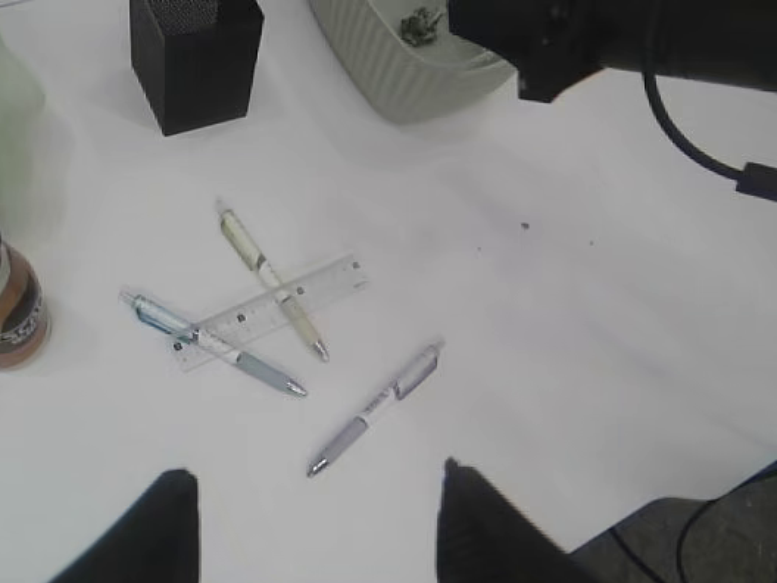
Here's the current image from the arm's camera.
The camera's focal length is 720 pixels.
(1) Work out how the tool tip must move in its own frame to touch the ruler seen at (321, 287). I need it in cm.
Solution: right by 0.6; down by 9.6; forward by 42.3
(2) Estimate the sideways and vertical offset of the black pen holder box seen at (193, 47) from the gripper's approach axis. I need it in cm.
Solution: left by 8.1; up by 7.3
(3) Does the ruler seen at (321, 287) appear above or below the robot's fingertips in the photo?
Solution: above
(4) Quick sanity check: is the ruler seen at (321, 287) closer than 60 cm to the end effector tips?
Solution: yes
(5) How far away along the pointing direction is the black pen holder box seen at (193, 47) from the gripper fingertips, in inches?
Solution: 16.6
